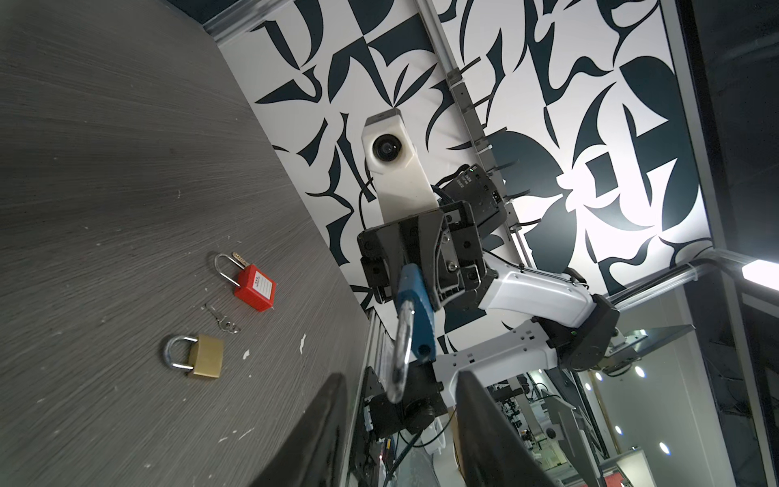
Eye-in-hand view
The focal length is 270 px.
remaining TCP advance to the brass padlock at (207, 350)? Tell me briefly.

Still 125 millimeters.

State the lateral offset of the brass padlock at (207, 350) with respect to the gripper tips. Tell me briefly.

Looks like 181 millimeters left.

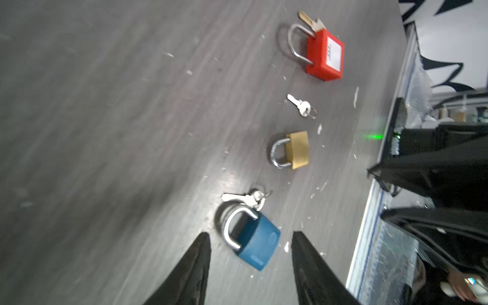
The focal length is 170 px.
remaining TCP advance to the padlock at (324, 59)? Tell me briefly.

Still 137 millimeters.

State the lateral offset of the padlock at (324, 59) with respect to the gripper tips. Tell me briefly.

Looks like 81 millimeters right.

